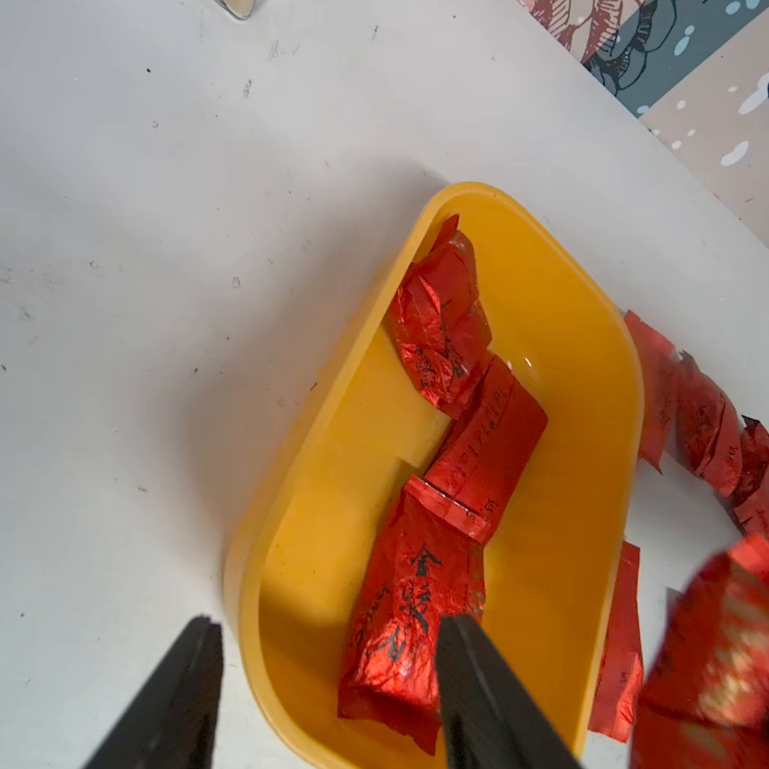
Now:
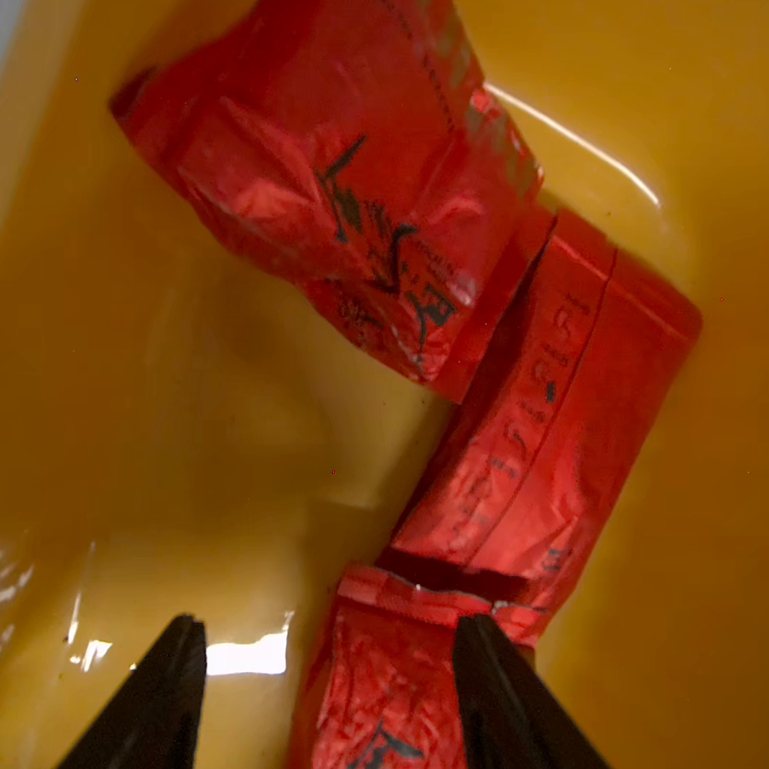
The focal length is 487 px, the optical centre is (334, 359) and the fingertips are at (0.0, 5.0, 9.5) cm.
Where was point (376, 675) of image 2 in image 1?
[422, 526]
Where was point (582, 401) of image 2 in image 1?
[503, 433]
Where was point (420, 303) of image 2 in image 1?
[452, 366]
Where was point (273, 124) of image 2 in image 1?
[430, 287]
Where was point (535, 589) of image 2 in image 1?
[481, 516]
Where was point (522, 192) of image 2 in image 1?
[484, 342]
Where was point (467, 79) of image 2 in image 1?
[475, 294]
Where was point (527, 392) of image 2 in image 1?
[484, 420]
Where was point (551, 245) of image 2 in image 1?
[493, 365]
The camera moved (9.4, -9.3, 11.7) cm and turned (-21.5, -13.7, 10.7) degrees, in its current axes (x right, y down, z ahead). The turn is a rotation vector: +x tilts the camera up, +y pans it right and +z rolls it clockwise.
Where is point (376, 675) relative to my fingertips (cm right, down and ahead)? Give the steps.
In image 1: (422, 526)
Lens distortion: small
Corrected for the turn = (422, 526) rotated by (21.5, 13.7, -10.7) degrees = (557, 312)
Parallax in y = 312 - 675 = -363 px
Pixels from centre = 312 - 359 = -47 px
Depth = (focal length * move down - pixels from centre * move ahead) / parallax = (487 * (-9.3) - (-47) * 11.7) / (-363) = (-4529.1 - (-549.9)) / (-363) = -3979.2 / (-363) = 11.0 cm
Right of the camera: about 0.9 cm
Down from the camera: about 6.7 cm
From the fingertips = (right, down, depth) - fingertips = (0.9, 6.7, 11.0) - (0.0, 5.0, 9.5) = (0.9, 1.7, 1.5) cm
Would closing now pinch that exact spot? no
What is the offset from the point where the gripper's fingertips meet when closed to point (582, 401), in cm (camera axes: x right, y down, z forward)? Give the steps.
In image 1: (503, 433)
Lens distortion: small
Corrected for the turn = (503, 433) rotated by (21.5, 13.7, -10.7) degrees = (651, 195)
Parallax in y = 195 - 401 = -206 px
Pixels from centre = 195 - 359 = -164 px
Depth = (focal length * move down - pixels from centre * move ahead) / parallax = (487 * (-9.3) - (-164) * 11.7) / (-206) = (-4529.1 - (-1918.8)) / (-206) = -2610.3 / (-206) = 12.7 cm
Right of the camera = (x - centre x) * depth / focal length = (582 - 334) * 12.7 / 487 = 6.5 cm
Down from the camera = (y - centre y) * depth / focal length = (401 - 359) * 12.7 / 487 = 1.1 cm
From the fingertips = (right, down, depth) - fingertips = (6.5, 1.1, 12.7) - (0.0, 5.0, 9.5) = (6.5, -3.9, 3.2) cm
Would closing now pinch that exact spot? no
